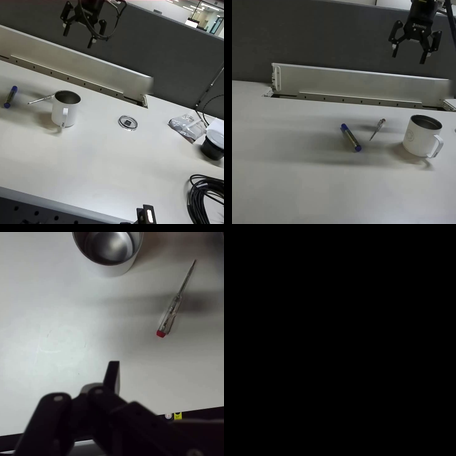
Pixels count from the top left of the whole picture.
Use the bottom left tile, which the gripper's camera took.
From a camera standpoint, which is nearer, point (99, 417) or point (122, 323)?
point (99, 417)

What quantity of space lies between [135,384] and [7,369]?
0.695ft

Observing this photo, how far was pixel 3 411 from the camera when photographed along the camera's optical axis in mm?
405

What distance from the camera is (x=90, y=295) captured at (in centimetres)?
37.9

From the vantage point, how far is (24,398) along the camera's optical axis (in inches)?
15.84

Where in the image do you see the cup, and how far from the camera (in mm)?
(113, 269), 329 mm

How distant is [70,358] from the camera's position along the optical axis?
393 mm

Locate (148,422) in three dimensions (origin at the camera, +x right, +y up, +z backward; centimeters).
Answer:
(1.4, -3.0, -8.6)

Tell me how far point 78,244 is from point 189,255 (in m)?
0.181

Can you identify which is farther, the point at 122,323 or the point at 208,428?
the point at 122,323

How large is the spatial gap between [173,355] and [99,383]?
138 millimetres

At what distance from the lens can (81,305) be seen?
1.249ft

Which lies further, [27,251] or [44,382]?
[44,382]

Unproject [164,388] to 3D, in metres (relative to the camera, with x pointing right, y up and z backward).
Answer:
(0.094, -0.080, -0.400)

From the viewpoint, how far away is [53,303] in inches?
14.98

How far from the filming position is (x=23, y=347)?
391 millimetres

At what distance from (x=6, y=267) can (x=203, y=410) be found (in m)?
0.411

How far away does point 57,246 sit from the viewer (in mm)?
368
